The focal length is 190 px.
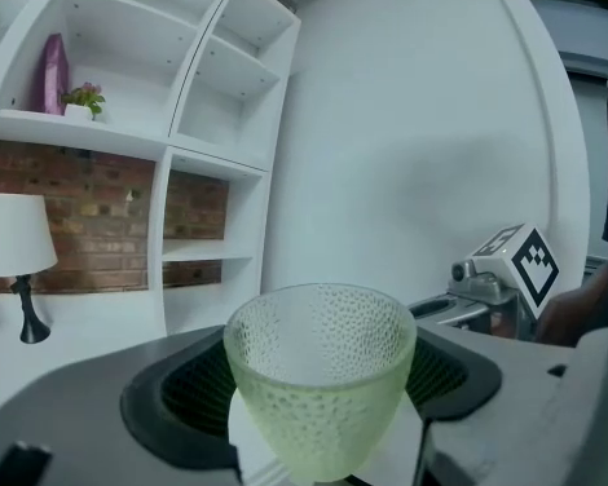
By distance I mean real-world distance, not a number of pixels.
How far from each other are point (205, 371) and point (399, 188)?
56.0cm

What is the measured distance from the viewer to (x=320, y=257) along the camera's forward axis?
2.214 ft

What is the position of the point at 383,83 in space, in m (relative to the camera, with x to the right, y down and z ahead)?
(0.255, -0.519, 0.489)

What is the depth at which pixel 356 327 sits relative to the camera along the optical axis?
0.10 m

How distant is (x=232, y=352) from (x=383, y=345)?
0.08m

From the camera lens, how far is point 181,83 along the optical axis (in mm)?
330

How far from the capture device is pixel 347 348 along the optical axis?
0.10 metres

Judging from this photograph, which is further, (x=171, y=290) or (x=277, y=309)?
(x=171, y=290)

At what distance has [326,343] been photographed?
0.360 ft

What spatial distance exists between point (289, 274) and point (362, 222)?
365 millimetres

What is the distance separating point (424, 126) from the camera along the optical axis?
0.43 m

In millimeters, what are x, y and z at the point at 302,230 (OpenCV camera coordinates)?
(-7, -46, 727)

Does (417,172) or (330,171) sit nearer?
(417,172)

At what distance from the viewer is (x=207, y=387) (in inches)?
2.79

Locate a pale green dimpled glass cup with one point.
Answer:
(320,380)

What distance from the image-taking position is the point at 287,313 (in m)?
0.11

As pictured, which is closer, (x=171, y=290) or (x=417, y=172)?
(x=417, y=172)
